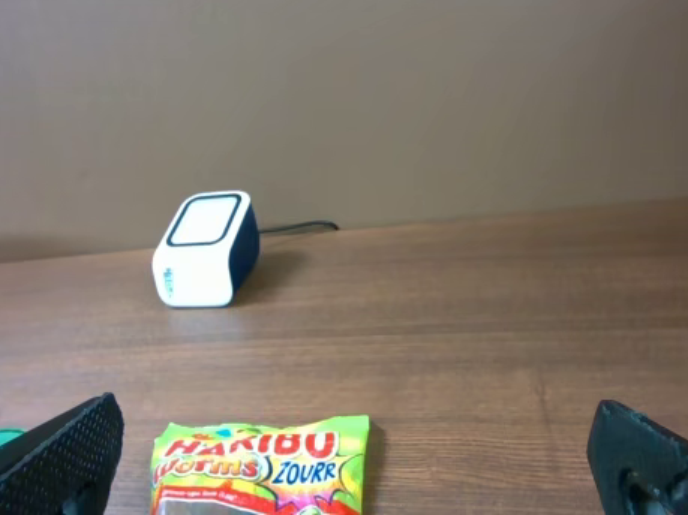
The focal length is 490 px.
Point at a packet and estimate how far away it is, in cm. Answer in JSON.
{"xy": [231, 467], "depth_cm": 27.7}
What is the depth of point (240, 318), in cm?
49.0
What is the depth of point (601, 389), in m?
0.33
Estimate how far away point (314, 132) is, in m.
0.59
